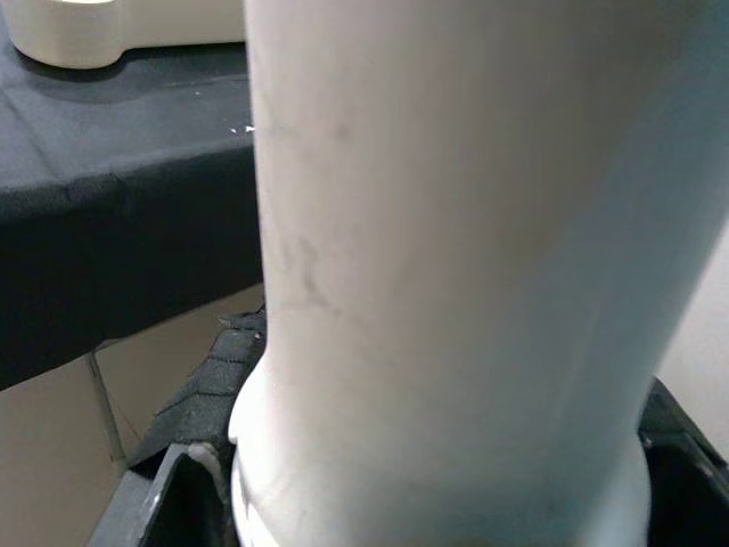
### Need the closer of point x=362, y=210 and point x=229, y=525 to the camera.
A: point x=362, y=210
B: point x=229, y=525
A

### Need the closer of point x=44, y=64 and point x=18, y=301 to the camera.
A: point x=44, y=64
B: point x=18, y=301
B

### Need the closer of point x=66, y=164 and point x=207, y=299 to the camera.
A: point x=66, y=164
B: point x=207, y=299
A

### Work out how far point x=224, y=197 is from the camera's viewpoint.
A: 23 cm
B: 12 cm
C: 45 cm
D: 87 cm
A

